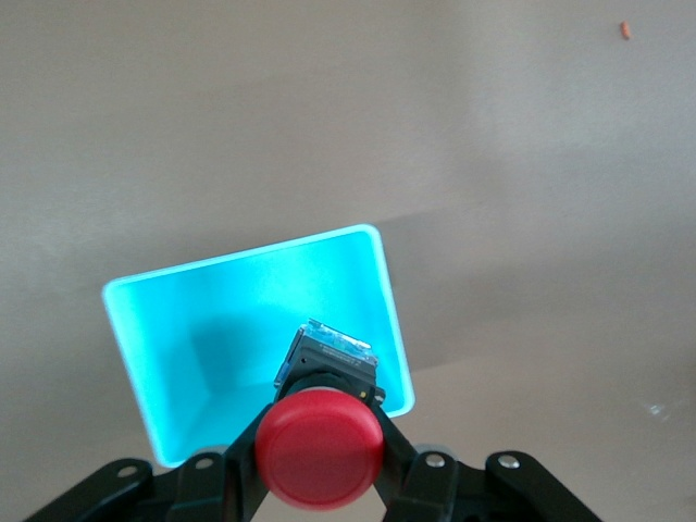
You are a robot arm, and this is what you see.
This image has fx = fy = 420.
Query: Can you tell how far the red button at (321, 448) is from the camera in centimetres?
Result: roughly 13 cm
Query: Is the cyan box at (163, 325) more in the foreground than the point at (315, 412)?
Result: no
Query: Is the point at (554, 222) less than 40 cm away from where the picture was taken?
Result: yes
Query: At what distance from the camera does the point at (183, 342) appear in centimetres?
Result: roughly 29 cm
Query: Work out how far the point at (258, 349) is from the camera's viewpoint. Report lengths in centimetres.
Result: roughly 30 cm
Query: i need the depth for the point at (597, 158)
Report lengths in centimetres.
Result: roughly 29 cm
